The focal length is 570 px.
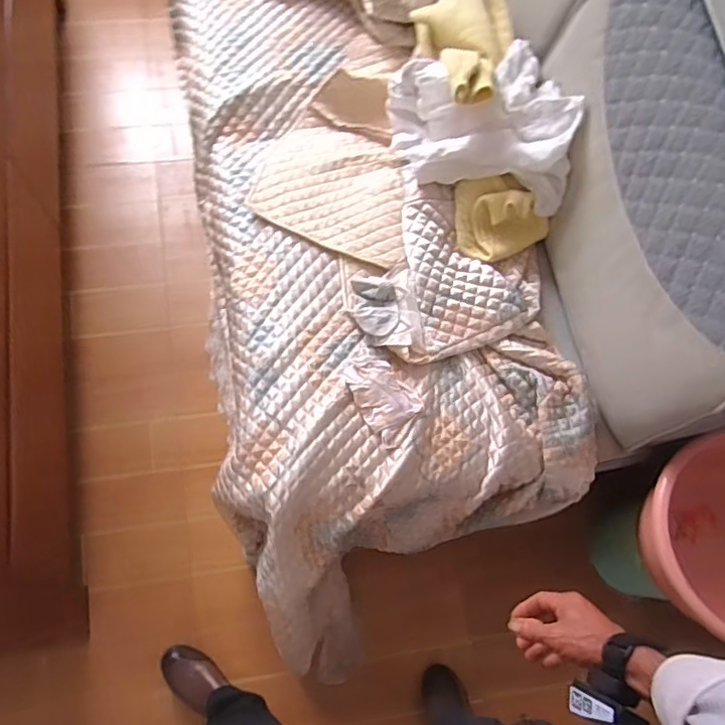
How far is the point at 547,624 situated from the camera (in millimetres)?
570

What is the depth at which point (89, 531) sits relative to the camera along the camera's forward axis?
116.2 centimetres

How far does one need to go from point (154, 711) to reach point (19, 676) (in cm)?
27.3

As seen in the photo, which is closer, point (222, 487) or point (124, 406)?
point (222, 487)

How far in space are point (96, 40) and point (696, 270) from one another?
5.235ft

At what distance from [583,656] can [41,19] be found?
5.766 feet

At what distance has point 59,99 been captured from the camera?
147.8cm

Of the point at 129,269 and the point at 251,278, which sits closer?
the point at 251,278

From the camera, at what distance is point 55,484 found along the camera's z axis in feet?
3.562

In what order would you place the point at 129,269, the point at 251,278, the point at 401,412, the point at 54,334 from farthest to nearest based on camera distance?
the point at 129,269
the point at 54,334
the point at 251,278
the point at 401,412

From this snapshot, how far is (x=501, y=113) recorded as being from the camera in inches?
41.61

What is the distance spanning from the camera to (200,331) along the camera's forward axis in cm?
142.2

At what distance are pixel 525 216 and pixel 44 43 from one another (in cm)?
122.5

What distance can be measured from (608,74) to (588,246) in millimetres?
256

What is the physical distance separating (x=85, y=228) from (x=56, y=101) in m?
0.319

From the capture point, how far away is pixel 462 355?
3.416ft

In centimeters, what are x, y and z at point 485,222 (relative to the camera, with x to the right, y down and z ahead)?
(21.8, -24.2, 108.6)

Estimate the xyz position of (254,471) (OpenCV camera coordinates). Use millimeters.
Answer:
(-186, 190, 950)

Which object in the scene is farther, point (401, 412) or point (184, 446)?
point (184, 446)

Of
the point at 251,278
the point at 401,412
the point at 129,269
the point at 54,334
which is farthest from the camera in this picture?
the point at 129,269

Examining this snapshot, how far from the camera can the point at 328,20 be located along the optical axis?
1.273m

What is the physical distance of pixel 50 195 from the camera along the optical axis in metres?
1.312

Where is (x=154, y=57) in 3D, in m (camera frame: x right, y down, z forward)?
(-0.563, -0.798, 1.639)
